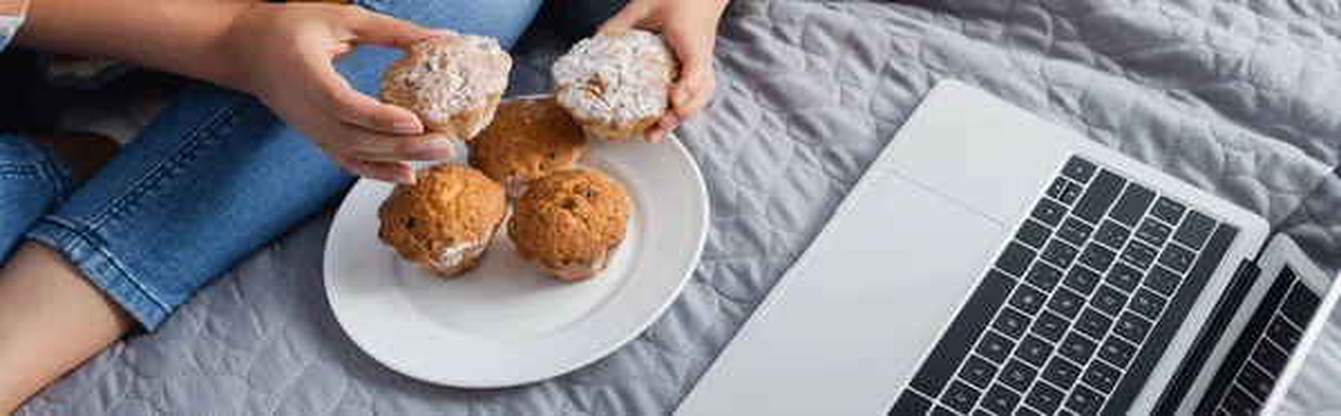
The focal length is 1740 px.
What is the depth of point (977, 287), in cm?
103.9
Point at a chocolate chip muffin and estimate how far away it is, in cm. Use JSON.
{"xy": [443, 218], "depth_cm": 101.9}
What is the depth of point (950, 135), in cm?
110.9
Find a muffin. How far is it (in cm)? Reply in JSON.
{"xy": [450, 83], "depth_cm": 99.5}
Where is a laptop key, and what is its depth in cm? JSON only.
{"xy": [962, 334], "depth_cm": 102.2}
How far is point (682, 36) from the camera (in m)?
1.074
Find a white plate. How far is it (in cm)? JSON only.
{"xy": [512, 294], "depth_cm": 105.5}
